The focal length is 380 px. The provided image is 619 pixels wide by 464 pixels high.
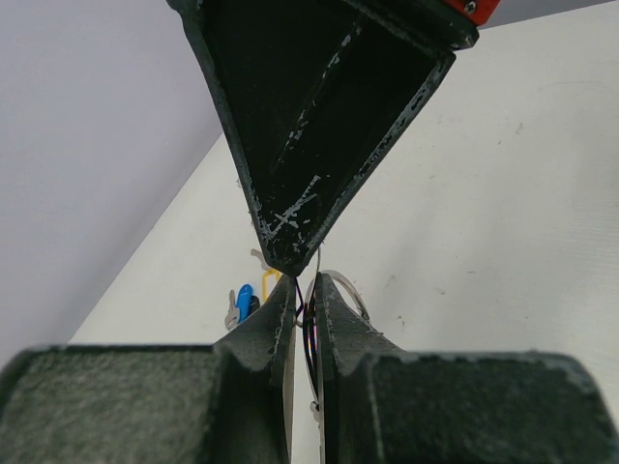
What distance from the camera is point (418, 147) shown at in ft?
1.462

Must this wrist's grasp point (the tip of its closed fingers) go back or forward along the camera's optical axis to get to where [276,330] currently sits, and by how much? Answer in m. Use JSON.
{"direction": "back", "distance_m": 0.056}

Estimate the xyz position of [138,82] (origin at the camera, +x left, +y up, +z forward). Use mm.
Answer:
(288, 258, 634)

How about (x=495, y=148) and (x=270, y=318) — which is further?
(x=495, y=148)

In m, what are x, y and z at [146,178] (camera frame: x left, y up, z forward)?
(0.288, 0.102, 0.666)

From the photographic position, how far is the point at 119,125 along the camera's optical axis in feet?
2.034

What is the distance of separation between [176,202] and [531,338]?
0.573m

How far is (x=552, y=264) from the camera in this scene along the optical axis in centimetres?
29.5

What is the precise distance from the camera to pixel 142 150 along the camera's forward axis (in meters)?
0.654

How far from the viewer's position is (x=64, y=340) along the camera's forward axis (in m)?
0.596

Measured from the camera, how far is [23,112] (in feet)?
1.710

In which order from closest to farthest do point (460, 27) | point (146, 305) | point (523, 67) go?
point (460, 27) < point (523, 67) < point (146, 305)

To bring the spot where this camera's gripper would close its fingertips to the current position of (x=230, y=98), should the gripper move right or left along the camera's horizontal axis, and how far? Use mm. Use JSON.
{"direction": "left", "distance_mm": 22}

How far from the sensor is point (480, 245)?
33.5 cm

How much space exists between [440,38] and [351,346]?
0.071 metres

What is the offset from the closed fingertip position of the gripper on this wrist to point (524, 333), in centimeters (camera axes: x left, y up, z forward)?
(-15.9, -5.4, 12.8)

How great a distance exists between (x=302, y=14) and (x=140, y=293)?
54.7cm

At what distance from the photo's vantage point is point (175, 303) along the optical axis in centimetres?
50.3

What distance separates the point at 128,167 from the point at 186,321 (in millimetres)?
318

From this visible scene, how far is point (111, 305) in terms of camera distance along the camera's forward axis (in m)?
0.577

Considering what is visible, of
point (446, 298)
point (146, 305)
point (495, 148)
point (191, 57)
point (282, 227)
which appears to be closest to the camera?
point (282, 227)

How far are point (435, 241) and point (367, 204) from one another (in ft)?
0.327

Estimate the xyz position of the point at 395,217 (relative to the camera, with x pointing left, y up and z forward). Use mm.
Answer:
(-90, 19, 401)

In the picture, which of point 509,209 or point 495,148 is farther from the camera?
point 495,148

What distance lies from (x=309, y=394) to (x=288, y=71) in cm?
29.8

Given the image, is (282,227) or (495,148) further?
(495,148)

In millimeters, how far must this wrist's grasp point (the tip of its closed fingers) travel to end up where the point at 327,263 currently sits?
264
